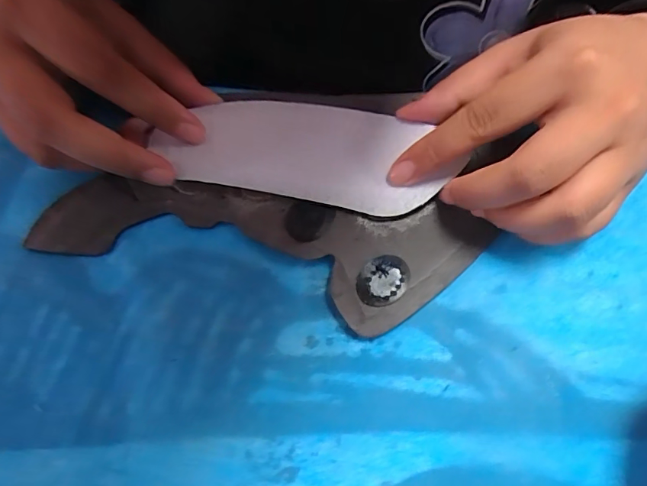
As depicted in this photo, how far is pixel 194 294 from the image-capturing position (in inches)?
7.38

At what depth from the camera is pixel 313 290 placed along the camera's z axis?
0.613 feet

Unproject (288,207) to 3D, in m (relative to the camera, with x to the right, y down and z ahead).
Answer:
(-0.015, -0.016, 0.195)

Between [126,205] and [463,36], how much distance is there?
0.688 ft

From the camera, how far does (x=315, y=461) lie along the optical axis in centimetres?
15.9

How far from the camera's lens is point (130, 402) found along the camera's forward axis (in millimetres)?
173

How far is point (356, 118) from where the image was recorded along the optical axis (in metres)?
0.208

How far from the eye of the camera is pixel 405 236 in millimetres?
187

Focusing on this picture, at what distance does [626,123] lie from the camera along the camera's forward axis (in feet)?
0.484

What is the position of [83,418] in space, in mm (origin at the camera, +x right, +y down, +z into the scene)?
(-90, 66, 172)

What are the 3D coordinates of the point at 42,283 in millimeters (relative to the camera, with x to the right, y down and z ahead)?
(-119, 17, 197)

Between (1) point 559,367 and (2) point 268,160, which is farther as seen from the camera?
(2) point 268,160

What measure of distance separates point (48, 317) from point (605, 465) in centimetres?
22.5

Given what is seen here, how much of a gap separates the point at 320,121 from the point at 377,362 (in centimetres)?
11.3

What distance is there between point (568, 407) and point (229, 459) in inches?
5.01

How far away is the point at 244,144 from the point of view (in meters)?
0.206

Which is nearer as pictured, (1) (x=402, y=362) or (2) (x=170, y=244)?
(1) (x=402, y=362)

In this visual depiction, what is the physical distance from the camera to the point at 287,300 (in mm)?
186

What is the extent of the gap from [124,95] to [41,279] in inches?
3.41

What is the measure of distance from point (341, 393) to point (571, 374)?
9.0 cm

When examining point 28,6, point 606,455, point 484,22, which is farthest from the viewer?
point 484,22

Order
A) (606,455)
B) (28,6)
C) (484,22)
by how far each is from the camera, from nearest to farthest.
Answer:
1. (606,455)
2. (28,6)
3. (484,22)
